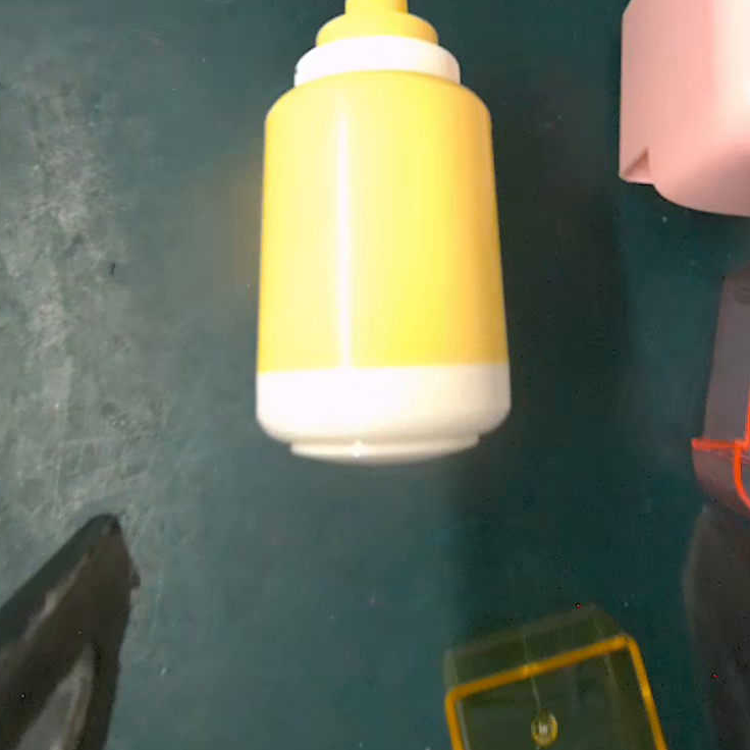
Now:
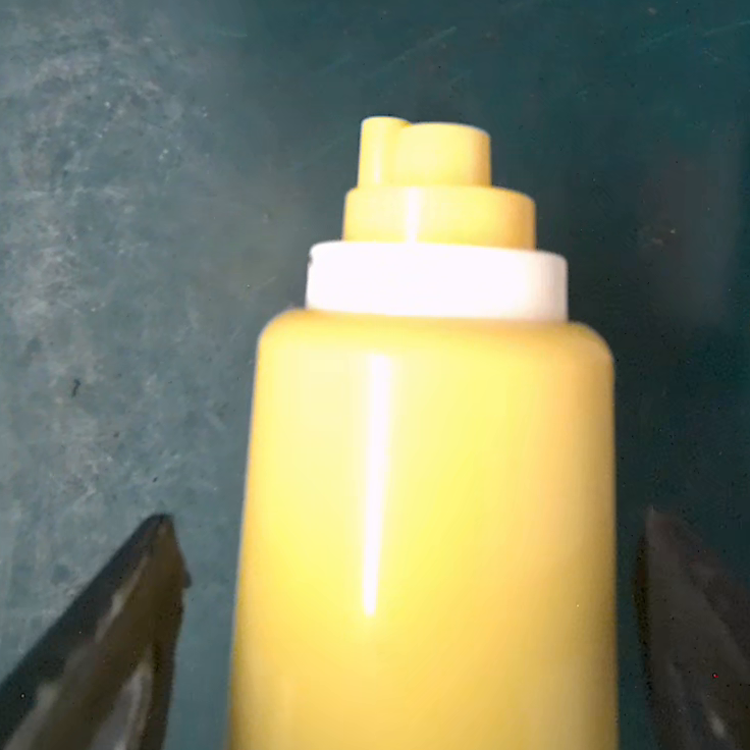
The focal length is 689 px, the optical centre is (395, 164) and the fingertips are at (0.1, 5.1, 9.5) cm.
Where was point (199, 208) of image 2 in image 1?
[203, 128]
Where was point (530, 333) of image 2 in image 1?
[433, 79]
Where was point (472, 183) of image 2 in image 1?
[394, 12]
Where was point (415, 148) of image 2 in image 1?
[360, 4]
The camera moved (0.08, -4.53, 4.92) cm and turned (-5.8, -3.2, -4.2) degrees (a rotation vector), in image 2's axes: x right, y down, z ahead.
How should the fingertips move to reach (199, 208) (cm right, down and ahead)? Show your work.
Match in image 1: (203, 128)
Lens distortion: small
Without the rotation = (203, 128) rotated by (5.8, 3.2, 4.2) degrees = (248, 46)
Shift in y = 46 − 208 = -162 px
Pixels from centre = 46 − 164 = -118 px
Depth = (focal length × move down − pixels from centre × move ahead) / shift = (689 × (-4.53) − (-118) × 4.92) / (-162) = (-3121.17 − (-580.56)) / (-162) = -2540.61 / (-162) = 15.7 cm
Right of the camera = (x − centre x) × depth / focal length = (199 − 395) × 15.7 / 689 = -4.5 cm
Down from the camera = (y − centre y) × depth / focal length = (208 − 164) × 15.7 / 689 = 1.0 cm
Offset = (right, down, depth) − fingertips = (-4.5, 1.0, 15.7) − (0.1, 5.1, 9.5) = (-4.6, -4.1, 6.2) cm
Would closing now pinch that exact spot? no
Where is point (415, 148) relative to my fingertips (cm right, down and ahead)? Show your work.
Match in image 1: (360, 4)
Lens distortion: small
Without the rotation = (360, 4) rotated by (5.8, 3.2, 4.2) degrees = (413, -72)
Shift in y = -72 − 148 = -220 px
Pixels from centre = -72 − 164 = -236 px
Depth = (focal length × move down − pixels from centre × move ahead) / shift = (689 × (-4.53) − (-236) × 4.92) / (-220) = (-3121.17 − (-1161.12)) / (-220) = -1960.05 / (-220) = 8.9 cm
Right of the camera = (x − centre x) × depth / focal length = (415 − 395) × 8.9 / 689 = 0.3 cm
Down from the camera = (y − centre y) × depth / focal length = (148 − 164) × 8.9 / 689 = -0.2 cm
Offset = (right, down, depth) − fingertips = (0.3, -0.2, 8.9) − (0.1, 5.1, 9.5) = (0.2, -5.3, -0.6) cm
Would closing now pinch that exact spot? no
